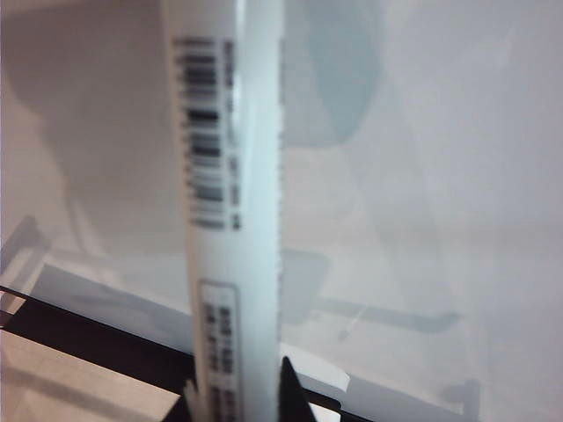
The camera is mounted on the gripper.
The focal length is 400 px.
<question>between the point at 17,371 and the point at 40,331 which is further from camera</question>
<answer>the point at 17,371</answer>
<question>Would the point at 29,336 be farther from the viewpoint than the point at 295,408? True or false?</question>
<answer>true</answer>
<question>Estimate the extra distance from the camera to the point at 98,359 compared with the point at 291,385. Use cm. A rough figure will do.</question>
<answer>32 cm</answer>
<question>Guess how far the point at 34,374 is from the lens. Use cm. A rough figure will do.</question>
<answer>98 cm</answer>
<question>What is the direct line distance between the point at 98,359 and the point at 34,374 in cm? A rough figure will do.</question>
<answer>76 cm</answer>
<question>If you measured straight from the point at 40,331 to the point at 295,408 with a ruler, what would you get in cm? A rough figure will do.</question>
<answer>42 cm</answer>
